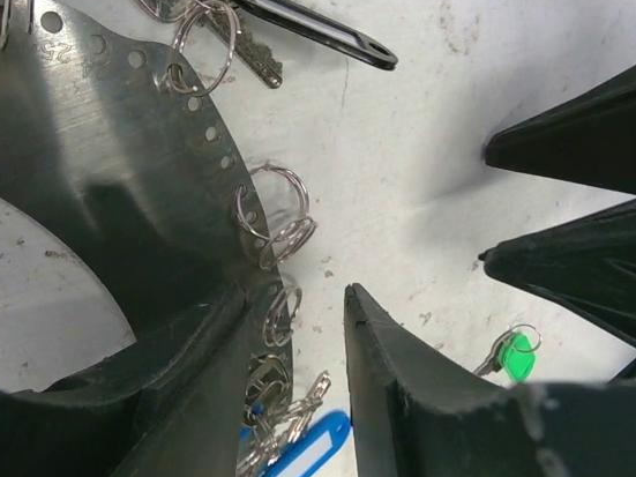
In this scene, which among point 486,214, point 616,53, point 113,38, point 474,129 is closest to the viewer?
point 113,38

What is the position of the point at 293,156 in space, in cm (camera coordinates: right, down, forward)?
(-0.8, -2.6, 15.9)

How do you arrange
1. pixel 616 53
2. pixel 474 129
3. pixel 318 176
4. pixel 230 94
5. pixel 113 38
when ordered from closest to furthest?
1. pixel 113 38
2. pixel 230 94
3. pixel 318 176
4. pixel 474 129
5. pixel 616 53

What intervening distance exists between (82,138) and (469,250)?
177mm

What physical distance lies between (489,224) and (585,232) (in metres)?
0.088

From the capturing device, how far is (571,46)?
23.5 centimetres

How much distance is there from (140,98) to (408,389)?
9.7 centimetres

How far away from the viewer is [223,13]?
0.130 meters

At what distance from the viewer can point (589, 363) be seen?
0.390 m

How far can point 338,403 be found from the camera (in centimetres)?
21.5

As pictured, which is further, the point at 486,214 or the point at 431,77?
the point at 486,214

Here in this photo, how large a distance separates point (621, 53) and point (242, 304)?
254 millimetres

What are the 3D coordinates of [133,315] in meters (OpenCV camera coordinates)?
(-0.053, 0.022, 0.142)

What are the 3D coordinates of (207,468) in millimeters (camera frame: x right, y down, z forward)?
(-21, 43, 94)

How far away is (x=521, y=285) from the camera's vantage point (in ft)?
0.566

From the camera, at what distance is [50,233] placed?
0.122m

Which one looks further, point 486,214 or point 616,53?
point 616,53

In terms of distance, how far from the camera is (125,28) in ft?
0.384

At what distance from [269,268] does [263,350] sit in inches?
1.22

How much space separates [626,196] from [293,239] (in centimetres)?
25.5

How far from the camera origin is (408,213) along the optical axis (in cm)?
20.1

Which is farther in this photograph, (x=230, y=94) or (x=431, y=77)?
(x=431, y=77)

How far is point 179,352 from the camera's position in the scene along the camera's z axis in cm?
8.9
